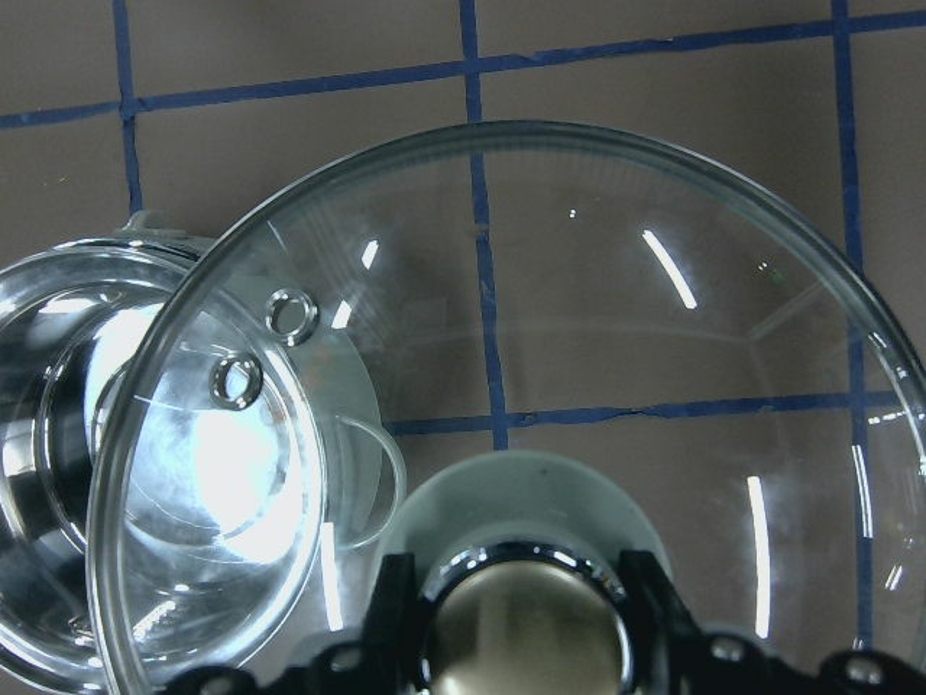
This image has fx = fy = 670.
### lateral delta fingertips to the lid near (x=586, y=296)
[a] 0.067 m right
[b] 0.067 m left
a

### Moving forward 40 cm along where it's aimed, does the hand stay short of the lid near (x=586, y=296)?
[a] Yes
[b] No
b

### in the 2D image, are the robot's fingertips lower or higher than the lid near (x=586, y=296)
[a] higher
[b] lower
b

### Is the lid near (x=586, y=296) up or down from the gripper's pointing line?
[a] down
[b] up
b

